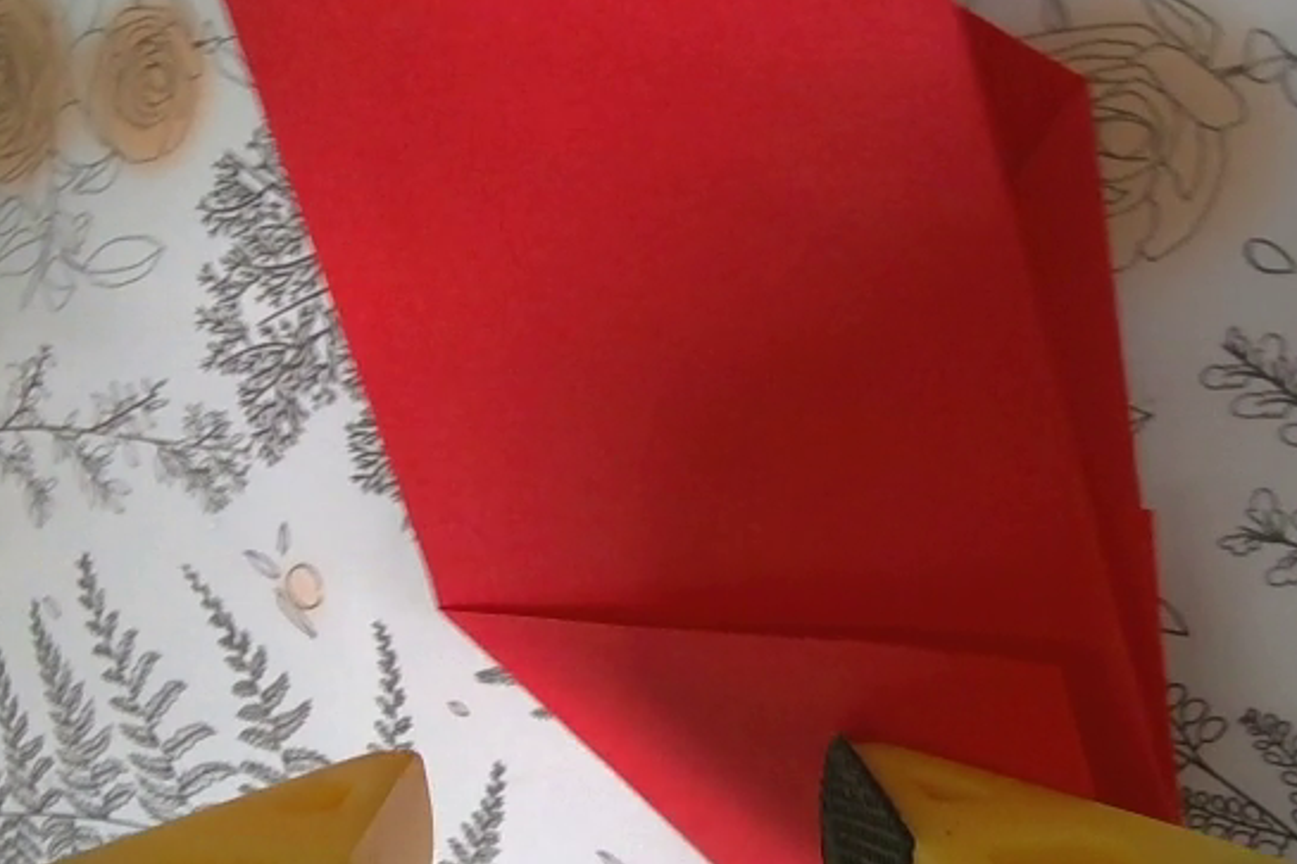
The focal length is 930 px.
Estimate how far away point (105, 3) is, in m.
0.161
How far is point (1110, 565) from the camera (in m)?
0.092
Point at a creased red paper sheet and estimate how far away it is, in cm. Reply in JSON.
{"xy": [700, 282], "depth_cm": 9.0}
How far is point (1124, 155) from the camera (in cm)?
9.4
